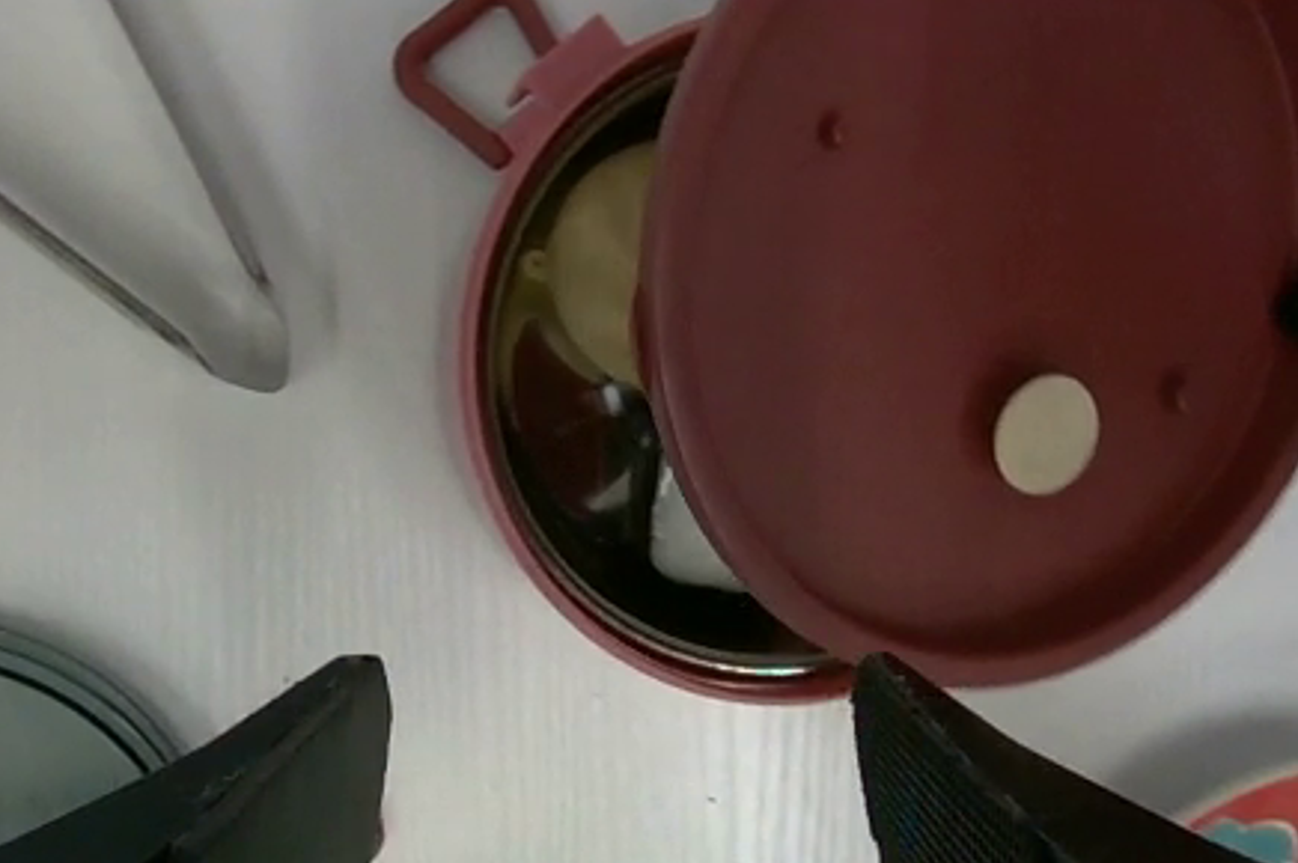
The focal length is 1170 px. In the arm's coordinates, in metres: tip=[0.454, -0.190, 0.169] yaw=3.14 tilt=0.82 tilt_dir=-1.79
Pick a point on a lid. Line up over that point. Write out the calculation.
Lid: at (1016, 132)
Where the gripper would land: (490, 566)
Gap right in the image ~ 0.077 m
Gap up in the image ~ 0.082 m
Image right, in the arm's axes = (cos(yaw), sin(yaw)) = (cos(3.14), sin(3.14)) = (-1.000, 0.002)
Image up, in the arm's axes = (-sin(yaw), cos(yaw)) = (-0.002, -1.000)
Move = gap right * image right + gap up * image up = 0.077 * (-1.000, 0.002) + 0.082 * (-0.002, -1.000) = (-0.077, -0.082) m
Target = tip + move = (0.454, -0.190) + (-0.077, -0.082) = (0.377, -0.272) m
Distance to move = sqrt((-0.077)**2 + (-0.082)**2) = 0.112 m
Lined up to begin with (within 0.02 m)? 0.112 >= 0.02, so no
